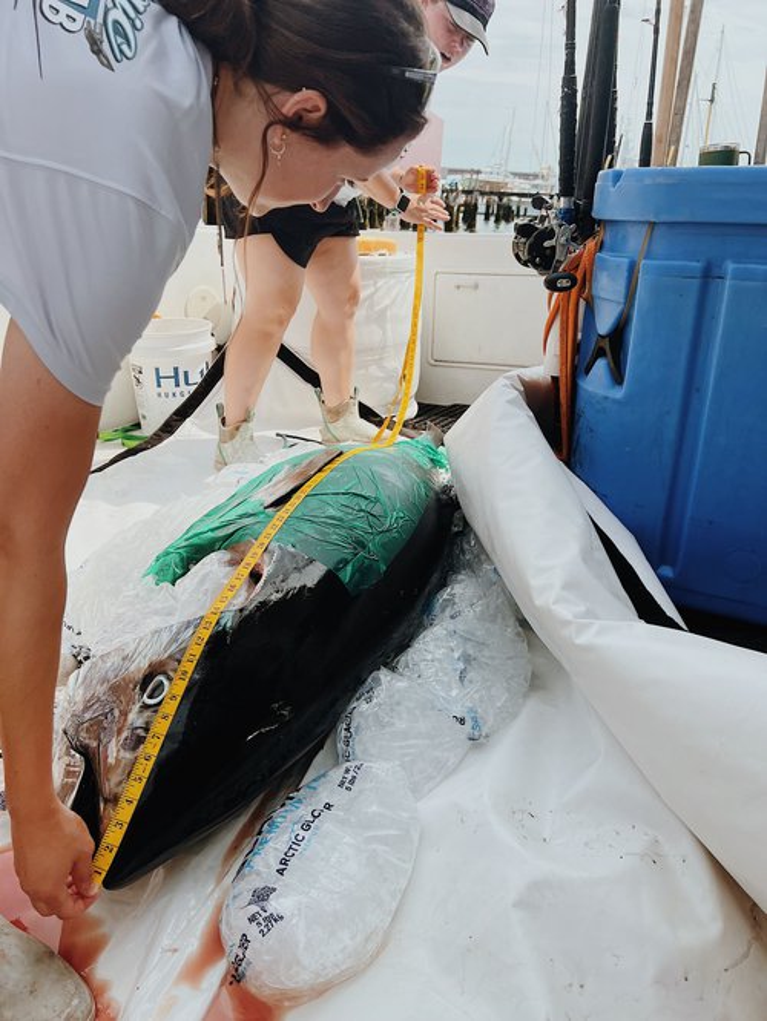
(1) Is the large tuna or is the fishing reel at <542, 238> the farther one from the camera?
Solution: the fishing reel
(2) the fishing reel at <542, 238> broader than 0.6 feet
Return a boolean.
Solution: false
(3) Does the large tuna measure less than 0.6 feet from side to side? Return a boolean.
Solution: false
